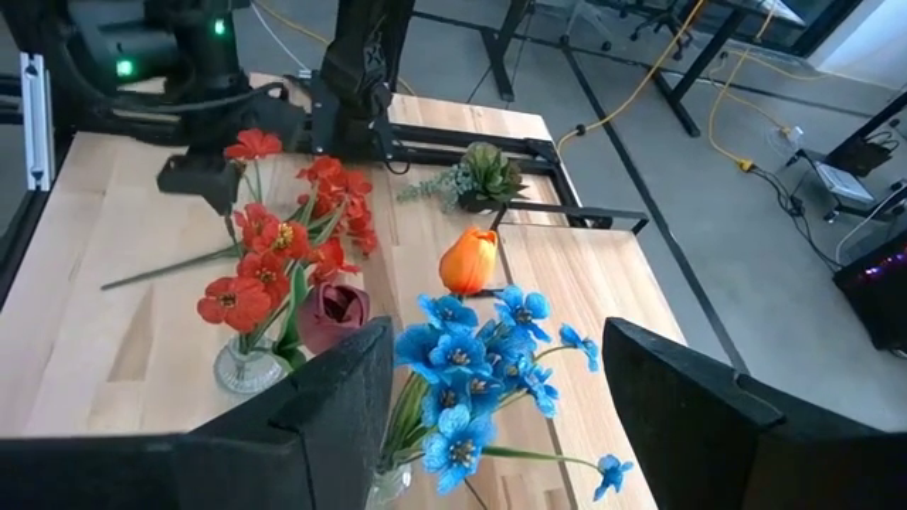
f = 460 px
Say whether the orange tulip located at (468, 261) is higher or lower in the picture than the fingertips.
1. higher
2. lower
1
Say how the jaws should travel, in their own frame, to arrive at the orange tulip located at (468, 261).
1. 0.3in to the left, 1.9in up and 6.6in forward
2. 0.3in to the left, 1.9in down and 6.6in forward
2
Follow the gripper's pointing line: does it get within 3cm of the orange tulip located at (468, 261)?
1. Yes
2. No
2
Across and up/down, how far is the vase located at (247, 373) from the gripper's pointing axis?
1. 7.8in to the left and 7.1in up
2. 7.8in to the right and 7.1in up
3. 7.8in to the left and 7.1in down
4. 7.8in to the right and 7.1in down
3
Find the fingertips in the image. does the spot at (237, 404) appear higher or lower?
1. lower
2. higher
1
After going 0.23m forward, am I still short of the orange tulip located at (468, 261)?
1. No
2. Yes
1
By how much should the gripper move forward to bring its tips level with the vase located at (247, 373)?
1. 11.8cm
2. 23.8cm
2
